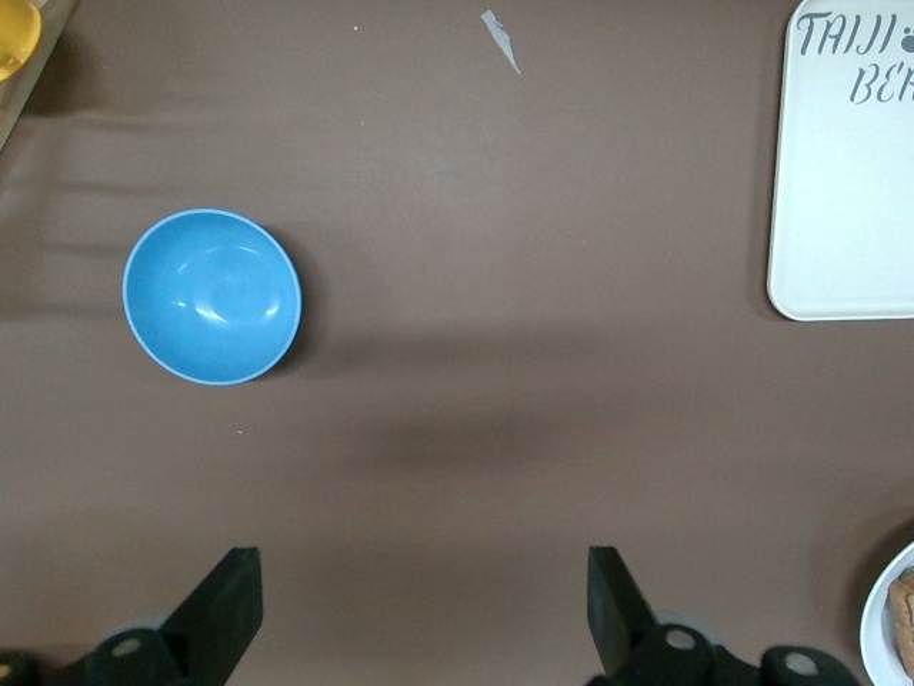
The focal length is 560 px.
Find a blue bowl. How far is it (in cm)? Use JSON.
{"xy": [210, 282], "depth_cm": 45.7}
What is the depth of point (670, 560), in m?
0.53
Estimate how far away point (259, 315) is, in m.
0.47
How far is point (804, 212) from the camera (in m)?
0.47
